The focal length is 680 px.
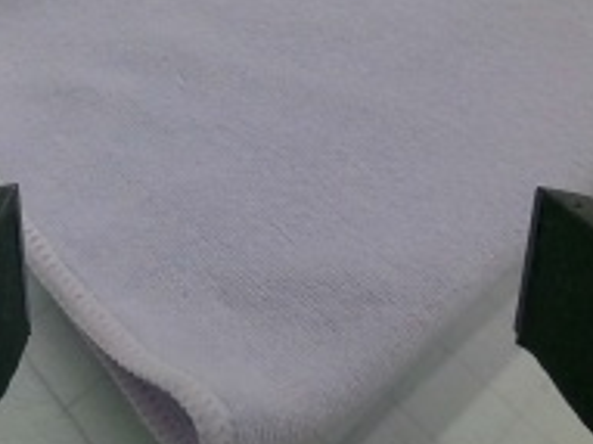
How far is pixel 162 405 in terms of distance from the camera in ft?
0.40

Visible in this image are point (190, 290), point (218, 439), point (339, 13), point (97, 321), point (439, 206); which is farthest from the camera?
point (339, 13)

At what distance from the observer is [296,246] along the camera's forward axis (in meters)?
0.17

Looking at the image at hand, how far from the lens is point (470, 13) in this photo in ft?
0.76

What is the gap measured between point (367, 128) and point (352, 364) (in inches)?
2.94

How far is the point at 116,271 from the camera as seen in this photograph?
0.536ft

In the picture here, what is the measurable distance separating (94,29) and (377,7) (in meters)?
0.09

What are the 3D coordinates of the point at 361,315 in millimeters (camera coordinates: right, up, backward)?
(15, -22, -165)

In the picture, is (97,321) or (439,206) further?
(439,206)

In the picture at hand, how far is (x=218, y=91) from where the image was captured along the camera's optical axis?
19.8 cm

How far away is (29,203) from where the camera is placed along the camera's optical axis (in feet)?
0.55

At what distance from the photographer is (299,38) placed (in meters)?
0.21

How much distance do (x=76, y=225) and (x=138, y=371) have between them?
60mm

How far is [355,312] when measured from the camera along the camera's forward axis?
165mm

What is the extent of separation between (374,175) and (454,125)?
1.25 inches

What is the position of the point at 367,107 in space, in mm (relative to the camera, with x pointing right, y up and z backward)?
(21, 34, -204)

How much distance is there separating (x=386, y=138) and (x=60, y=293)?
10.3cm

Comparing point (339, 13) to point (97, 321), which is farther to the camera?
point (339, 13)

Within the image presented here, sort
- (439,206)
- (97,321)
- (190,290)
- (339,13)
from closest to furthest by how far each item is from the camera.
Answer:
(97,321), (190,290), (439,206), (339,13)

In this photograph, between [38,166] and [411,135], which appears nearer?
[38,166]

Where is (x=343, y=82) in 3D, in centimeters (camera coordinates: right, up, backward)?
(1.4, 4.3, -20.7)

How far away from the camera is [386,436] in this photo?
15.9 cm

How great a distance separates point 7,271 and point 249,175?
104 mm
